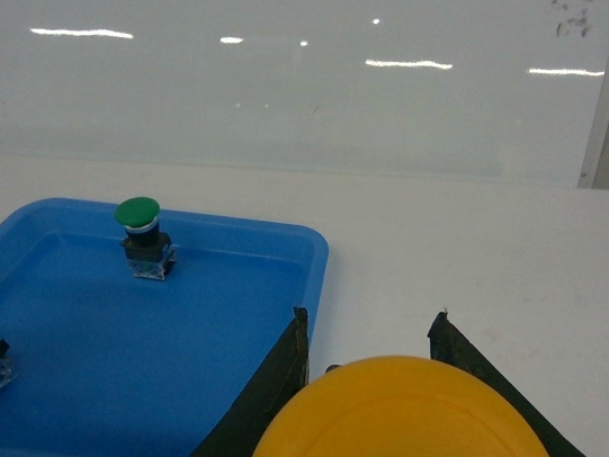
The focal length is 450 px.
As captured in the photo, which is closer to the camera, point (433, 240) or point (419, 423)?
point (419, 423)

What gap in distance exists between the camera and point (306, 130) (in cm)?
59.7

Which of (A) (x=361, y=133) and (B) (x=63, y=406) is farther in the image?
(A) (x=361, y=133)

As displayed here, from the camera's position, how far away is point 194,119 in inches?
23.94

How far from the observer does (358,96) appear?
57.1 centimetres

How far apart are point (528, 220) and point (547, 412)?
9.81 inches

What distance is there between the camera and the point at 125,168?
61.3cm

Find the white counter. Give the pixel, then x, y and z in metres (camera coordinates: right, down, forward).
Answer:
(500, 267), at (0.204, 0.041, 0.461)

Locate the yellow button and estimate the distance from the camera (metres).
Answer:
(404,429), 0.061 metres

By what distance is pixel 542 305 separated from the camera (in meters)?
0.421

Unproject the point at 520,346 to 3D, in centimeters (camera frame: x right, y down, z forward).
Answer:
(19.0, 10.4, 38.7)

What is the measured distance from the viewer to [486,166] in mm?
593

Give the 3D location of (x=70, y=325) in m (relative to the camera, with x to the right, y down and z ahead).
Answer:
(-0.201, 0.084, 0.401)

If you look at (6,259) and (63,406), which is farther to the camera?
(6,259)

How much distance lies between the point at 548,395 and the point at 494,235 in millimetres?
195

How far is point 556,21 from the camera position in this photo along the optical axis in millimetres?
521

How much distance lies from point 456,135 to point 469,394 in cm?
56.0

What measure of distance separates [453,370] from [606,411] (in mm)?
362

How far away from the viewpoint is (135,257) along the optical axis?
0.423 m
